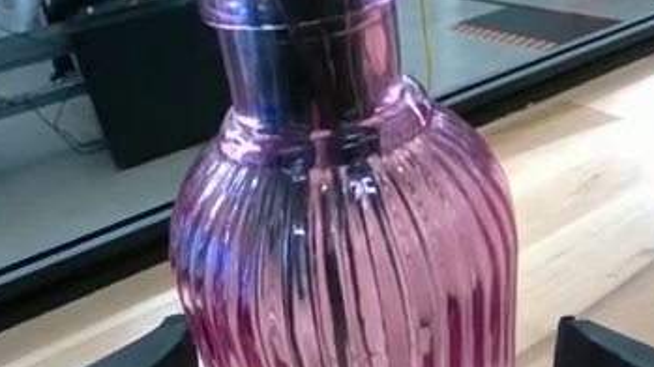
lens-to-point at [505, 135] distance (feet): 1.1
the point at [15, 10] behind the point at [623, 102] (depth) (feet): 10.7
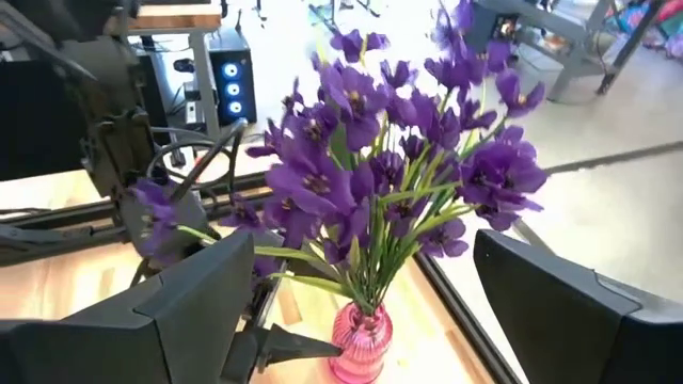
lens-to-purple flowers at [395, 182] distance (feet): 0.7
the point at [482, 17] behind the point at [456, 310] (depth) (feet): 8.3
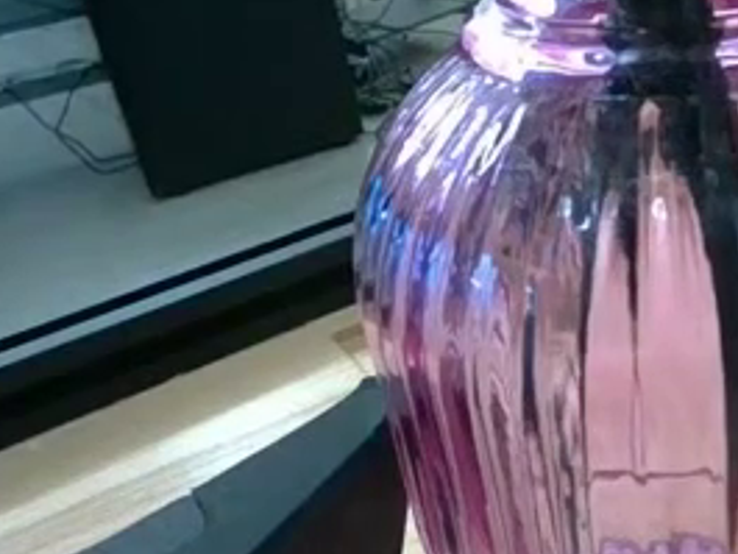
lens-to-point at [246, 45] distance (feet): 7.9
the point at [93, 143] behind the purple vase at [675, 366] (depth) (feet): 9.3
